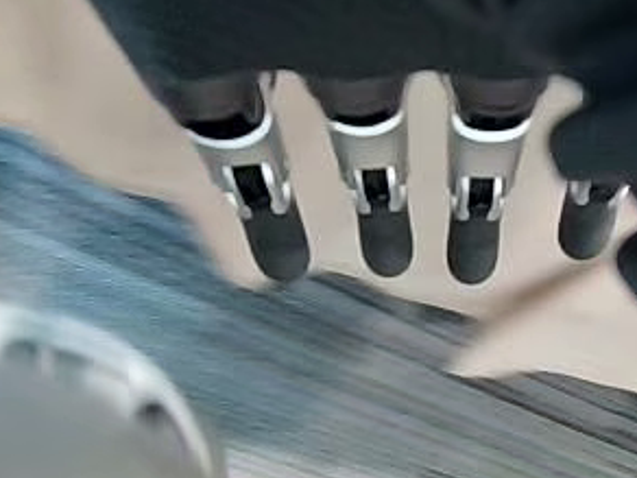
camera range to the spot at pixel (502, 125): 5.1 inches.
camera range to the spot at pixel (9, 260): 22.8 inches.
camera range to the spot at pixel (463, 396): 24.9 inches.
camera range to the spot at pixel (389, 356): 24.5 inches.
